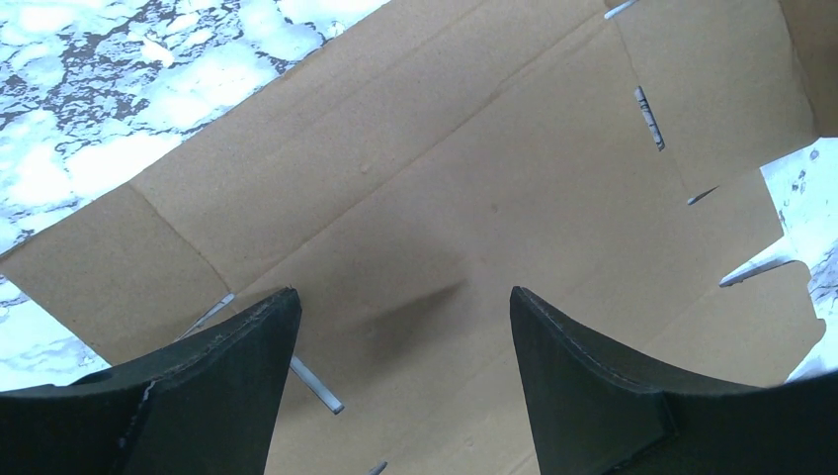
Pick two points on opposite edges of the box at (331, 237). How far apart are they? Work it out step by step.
Actual size ≈ 31.7 cm
Opposite edges: (35, 237), (779, 237)
Apparent size = 779 - 35 = 744 px
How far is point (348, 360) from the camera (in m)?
0.164
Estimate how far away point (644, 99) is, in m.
0.182
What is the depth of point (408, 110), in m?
0.153
